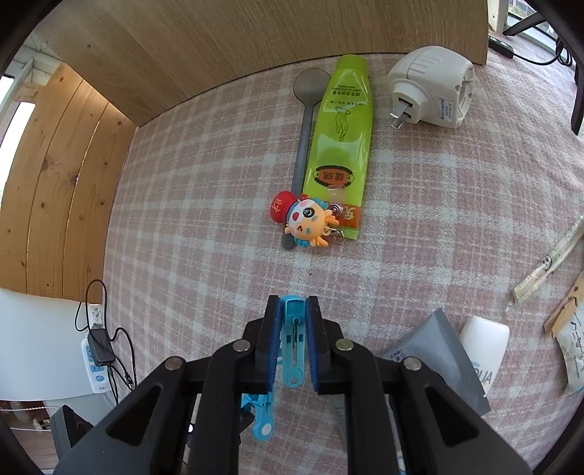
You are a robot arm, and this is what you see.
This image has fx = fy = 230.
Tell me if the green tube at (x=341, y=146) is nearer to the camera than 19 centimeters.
Yes
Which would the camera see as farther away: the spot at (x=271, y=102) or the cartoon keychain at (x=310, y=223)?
The spot at (x=271, y=102) is further away.
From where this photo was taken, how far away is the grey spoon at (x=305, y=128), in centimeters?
Close to 15.5 centimeters.
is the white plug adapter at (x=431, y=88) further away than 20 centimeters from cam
No
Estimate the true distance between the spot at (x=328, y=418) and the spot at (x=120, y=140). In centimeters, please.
The distance is about 49.7 centimeters.
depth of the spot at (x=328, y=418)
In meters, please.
It's about 0.119 meters away.
